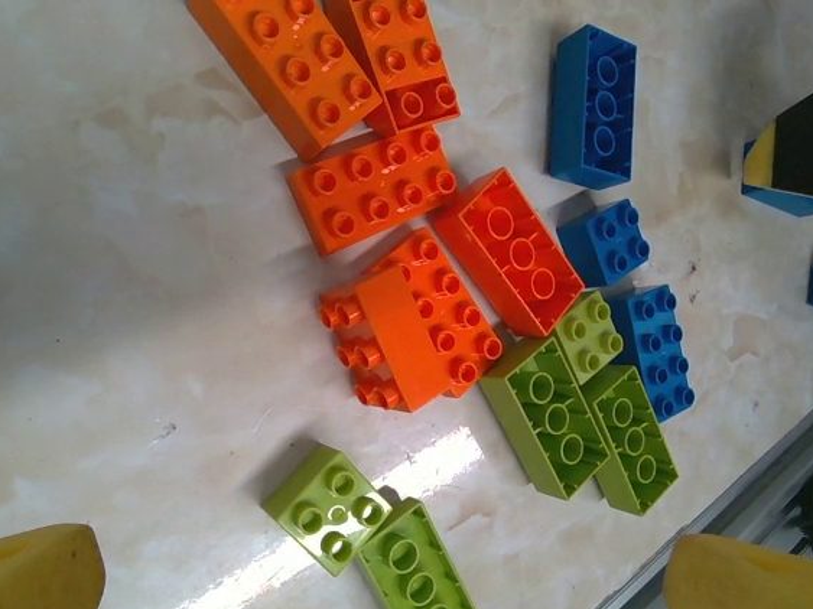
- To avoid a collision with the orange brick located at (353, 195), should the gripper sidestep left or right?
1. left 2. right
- 2
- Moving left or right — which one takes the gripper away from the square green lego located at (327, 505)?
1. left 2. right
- 2
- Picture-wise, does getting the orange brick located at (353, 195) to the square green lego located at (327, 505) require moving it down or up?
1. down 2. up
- 1
